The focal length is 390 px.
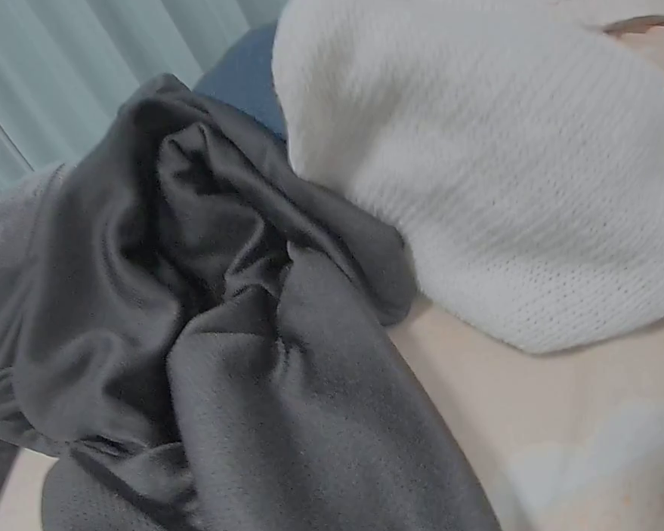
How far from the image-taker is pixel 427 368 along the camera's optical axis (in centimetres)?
10.5

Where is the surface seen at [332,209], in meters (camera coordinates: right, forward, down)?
(0.000, 0.114, -0.016)

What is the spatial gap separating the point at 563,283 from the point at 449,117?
50 millimetres

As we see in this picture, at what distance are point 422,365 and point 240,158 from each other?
8.8 cm

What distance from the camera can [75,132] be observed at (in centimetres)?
123.6

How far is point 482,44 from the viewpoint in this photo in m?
0.086

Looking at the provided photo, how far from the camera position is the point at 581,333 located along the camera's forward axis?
0.291 ft

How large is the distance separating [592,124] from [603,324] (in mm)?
49

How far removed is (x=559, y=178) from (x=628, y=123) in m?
0.022

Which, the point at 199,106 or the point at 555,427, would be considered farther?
the point at 199,106

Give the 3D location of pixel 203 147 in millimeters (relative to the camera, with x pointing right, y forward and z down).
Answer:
(-45, 137, -43)

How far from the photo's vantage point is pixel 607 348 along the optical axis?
86 millimetres

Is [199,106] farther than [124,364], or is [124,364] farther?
[199,106]

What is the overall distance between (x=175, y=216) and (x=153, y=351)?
0.048 meters

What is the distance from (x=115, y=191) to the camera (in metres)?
0.131

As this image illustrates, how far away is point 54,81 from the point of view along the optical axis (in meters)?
1.133

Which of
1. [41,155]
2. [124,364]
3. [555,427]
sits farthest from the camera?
[41,155]

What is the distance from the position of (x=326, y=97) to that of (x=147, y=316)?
0.267ft

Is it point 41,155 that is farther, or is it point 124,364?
point 41,155

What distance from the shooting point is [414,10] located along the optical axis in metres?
0.088

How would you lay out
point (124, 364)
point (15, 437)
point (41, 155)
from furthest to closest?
point (41, 155)
point (15, 437)
point (124, 364)

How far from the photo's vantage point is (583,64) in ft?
0.269

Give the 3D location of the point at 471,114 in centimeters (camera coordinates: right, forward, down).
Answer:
(3.3, 9.2, -3.7)
